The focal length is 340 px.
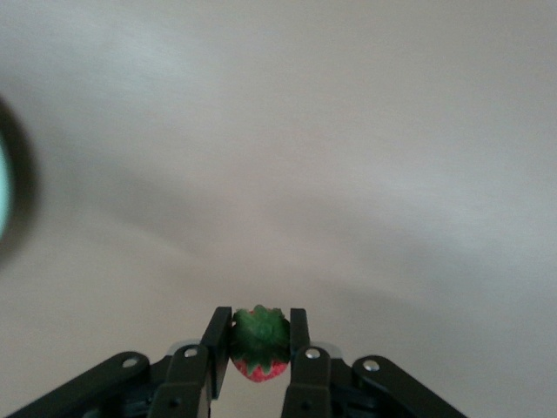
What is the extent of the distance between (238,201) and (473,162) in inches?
8.00

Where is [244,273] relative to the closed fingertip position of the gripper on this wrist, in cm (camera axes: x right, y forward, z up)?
(-2.3, 13.6, 0.8)

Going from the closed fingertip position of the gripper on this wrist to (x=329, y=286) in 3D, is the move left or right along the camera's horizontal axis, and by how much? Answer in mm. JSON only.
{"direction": "right", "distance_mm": 54}

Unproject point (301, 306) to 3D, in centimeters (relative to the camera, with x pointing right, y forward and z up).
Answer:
(1.8, 30.7, -8.5)

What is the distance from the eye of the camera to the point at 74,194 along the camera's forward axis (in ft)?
0.929

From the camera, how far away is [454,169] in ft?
0.936

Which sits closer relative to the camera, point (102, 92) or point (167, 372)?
point (167, 372)

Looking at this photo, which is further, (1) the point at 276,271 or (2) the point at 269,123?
(1) the point at 276,271

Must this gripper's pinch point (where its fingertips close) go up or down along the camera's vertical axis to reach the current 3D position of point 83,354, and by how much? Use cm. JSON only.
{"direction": "down", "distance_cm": 7.0}

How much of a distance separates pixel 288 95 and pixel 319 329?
0.685 feet

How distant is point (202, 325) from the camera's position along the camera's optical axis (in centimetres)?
30.8

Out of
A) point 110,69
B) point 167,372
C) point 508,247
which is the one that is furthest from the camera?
point 508,247

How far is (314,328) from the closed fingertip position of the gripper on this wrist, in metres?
0.159

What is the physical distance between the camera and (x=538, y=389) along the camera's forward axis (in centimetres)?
32.8

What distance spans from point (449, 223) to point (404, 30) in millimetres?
164

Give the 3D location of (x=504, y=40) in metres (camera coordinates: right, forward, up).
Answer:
(0.178, 0.267, 0.137)

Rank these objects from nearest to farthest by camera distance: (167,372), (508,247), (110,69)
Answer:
(167,372) → (110,69) → (508,247)

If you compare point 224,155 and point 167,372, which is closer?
point 167,372

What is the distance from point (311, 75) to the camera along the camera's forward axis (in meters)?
0.269

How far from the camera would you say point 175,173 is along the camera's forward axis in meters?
0.282

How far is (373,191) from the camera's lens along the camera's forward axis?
0.944 feet

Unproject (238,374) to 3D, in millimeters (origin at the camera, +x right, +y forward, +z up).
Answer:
(-40, 319, -154)

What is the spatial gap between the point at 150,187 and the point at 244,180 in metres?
0.080

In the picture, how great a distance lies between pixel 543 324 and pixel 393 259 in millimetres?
160

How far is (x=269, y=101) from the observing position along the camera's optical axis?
0.272 meters

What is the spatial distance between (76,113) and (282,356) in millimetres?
253

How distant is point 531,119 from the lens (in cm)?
27.9
